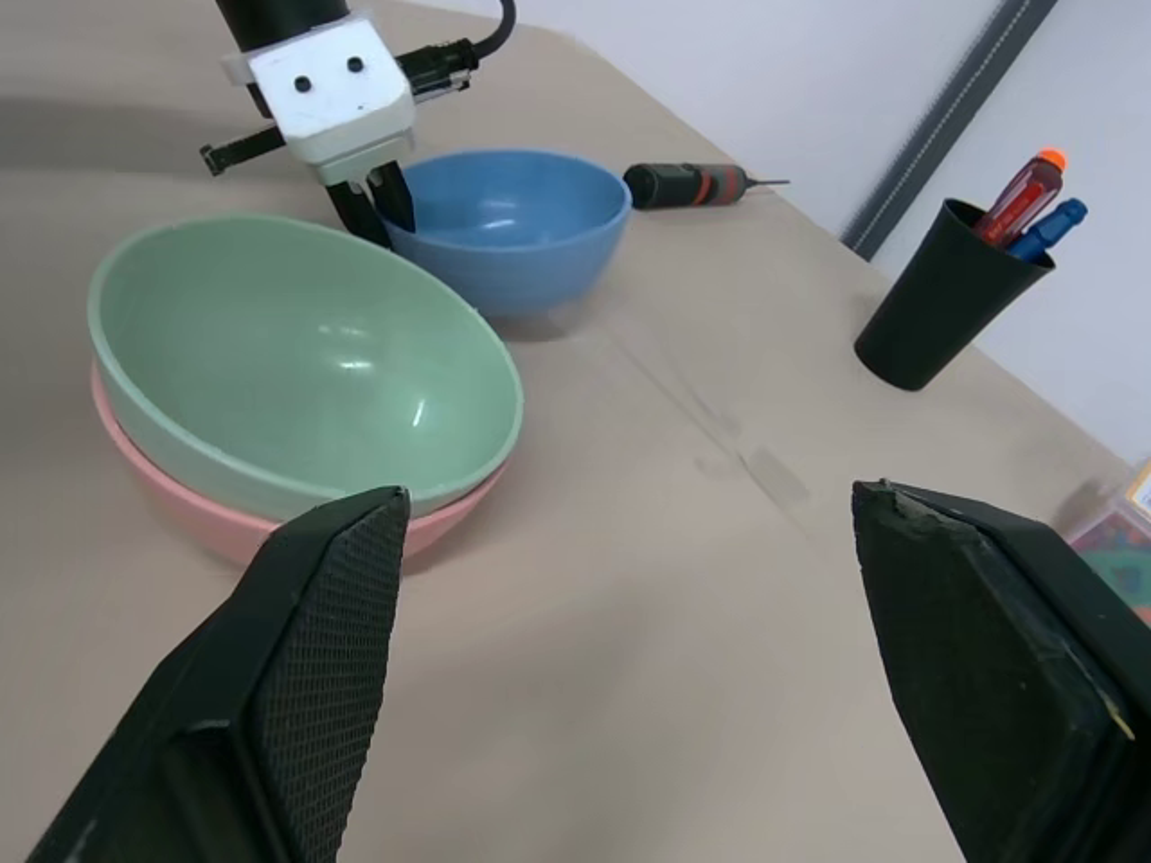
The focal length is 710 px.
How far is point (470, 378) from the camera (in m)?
0.298
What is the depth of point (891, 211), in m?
0.874
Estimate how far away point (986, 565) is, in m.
0.070
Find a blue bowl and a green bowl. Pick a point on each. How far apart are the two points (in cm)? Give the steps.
Blue bowl: at (517, 225), depth ≈ 42.9 cm
Green bowl: at (290, 367), depth ≈ 30.2 cm
Offset across the image ≈ 13.1 cm
Depth offset = 42.9 − 30.2 = 12.7 cm
Total distance = √(offset across the image² + depth offset²) = √(13.1² + 12.7²) = 18.2 cm
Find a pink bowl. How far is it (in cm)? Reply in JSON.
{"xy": [234, 534], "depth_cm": 20.7}
